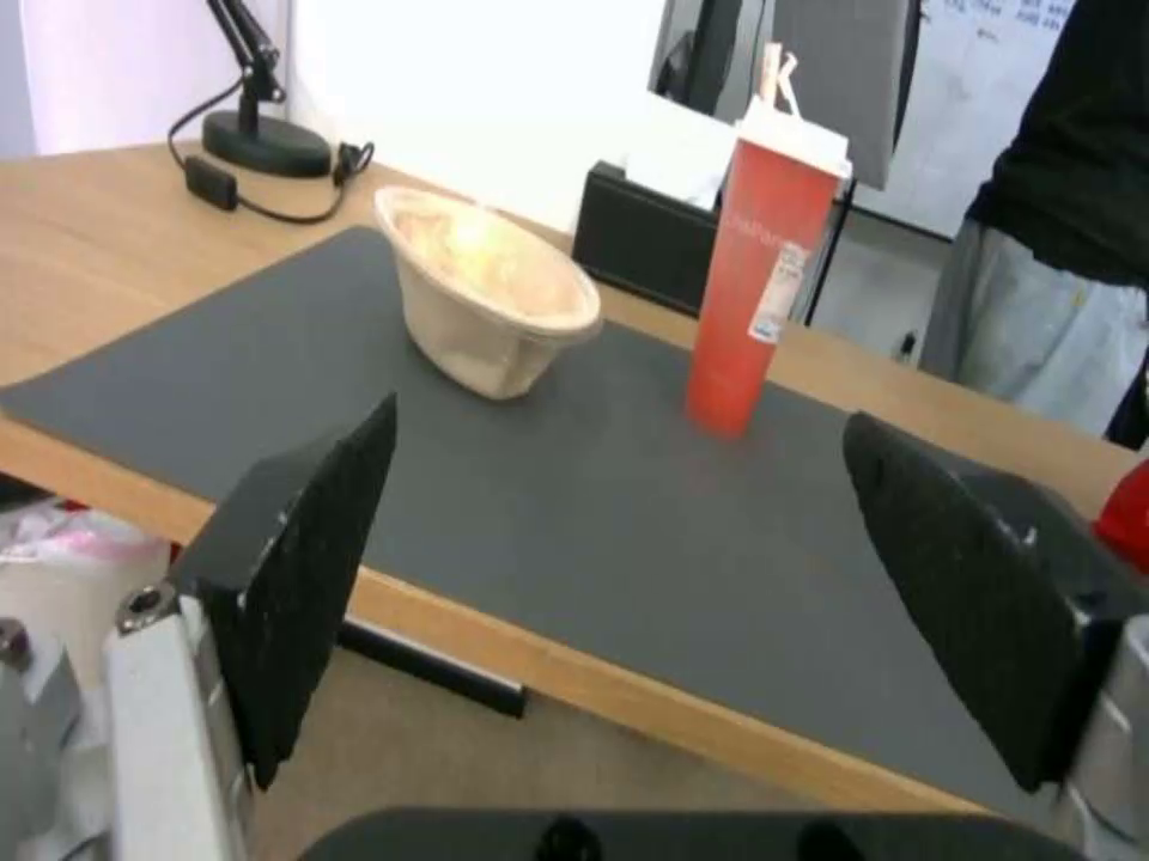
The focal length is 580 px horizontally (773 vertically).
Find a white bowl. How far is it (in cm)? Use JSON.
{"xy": [464, 315], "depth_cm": 37.0}
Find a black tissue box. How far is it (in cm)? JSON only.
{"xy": [644, 240], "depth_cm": 69.9}
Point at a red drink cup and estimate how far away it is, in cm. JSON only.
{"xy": [788, 169], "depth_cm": 40.1}
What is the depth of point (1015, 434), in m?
0.727
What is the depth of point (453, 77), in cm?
84.9
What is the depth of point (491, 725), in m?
1.198
